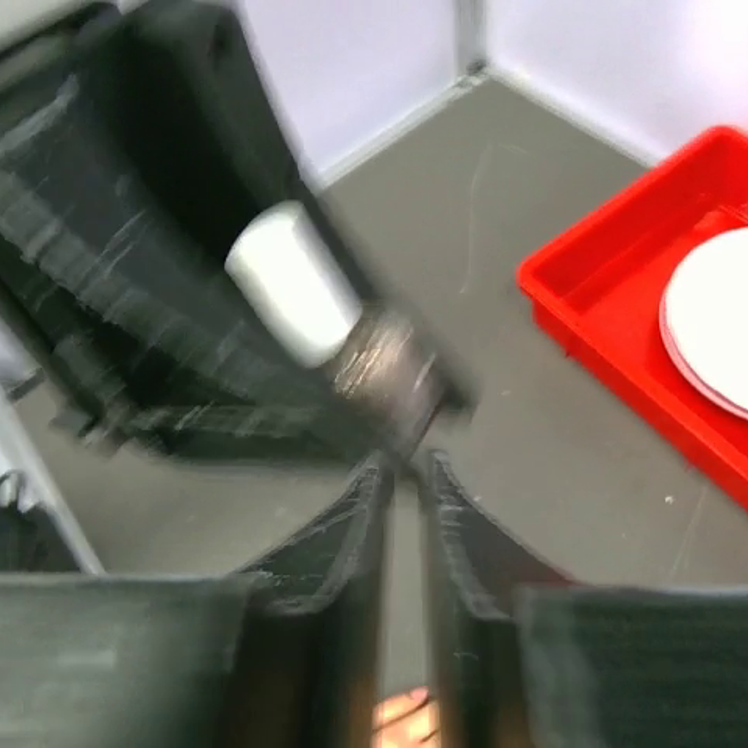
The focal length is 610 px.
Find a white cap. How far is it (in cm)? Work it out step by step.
Pixel: (282, 265)
Edge pixels: (252, 222), (340, 346)
Apparent size = √((340 - 252)² + (346 - 222)²) = 152 px
Physical size ≈ 3.5 cm
Distance = focal length × physical size / apparent size = 610 × 3.5 / 152 = 14.0 cm
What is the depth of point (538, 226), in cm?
67.3
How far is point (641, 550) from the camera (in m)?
0.494
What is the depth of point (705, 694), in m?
0.031
